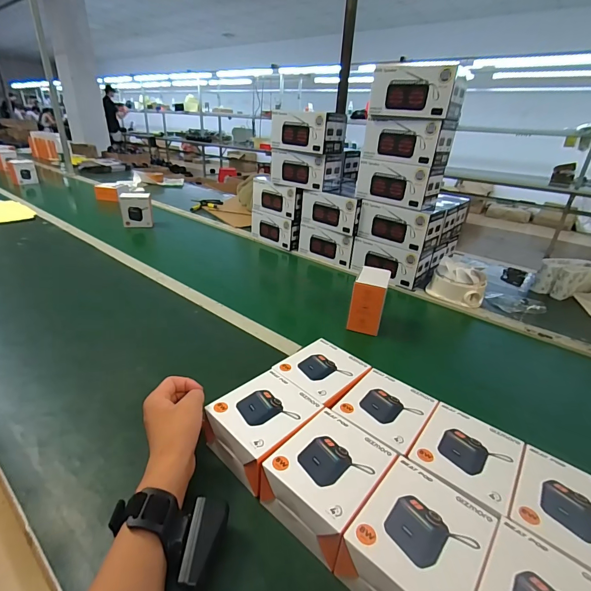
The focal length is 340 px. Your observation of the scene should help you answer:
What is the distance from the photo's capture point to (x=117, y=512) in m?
0.297

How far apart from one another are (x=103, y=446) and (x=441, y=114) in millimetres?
862

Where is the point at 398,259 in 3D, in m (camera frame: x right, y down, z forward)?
(0.269, -0.095, 0.884)

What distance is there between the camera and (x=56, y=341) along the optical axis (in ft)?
1.949

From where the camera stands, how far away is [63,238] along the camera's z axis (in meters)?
1.039

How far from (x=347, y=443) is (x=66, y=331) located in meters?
0.551

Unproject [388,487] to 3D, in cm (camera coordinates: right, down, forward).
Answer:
(9.0, 18.6, 32.8)

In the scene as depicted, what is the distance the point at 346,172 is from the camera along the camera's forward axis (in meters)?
1.136

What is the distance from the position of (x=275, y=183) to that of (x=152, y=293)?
0.507 metres

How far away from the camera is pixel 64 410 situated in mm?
454

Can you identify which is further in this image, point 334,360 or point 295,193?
point 295,193

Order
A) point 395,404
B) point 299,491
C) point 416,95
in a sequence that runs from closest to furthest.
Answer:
point 299,491 → point 395,404 → point 416,95

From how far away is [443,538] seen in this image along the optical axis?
292 mm

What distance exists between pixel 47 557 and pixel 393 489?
0.326 metres

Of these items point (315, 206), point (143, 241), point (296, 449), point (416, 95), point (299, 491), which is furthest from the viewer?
point (143, 241)

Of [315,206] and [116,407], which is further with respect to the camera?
[315,206]

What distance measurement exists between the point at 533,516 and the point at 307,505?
20.9cm

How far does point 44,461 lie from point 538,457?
0.554m

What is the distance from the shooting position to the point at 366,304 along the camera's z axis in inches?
26.71

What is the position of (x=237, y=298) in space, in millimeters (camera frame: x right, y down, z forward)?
(-207, 12, 1219)

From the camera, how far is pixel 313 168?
95.4 centimetres

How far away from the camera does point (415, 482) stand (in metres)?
0.335

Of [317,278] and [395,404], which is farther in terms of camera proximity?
[317,278]
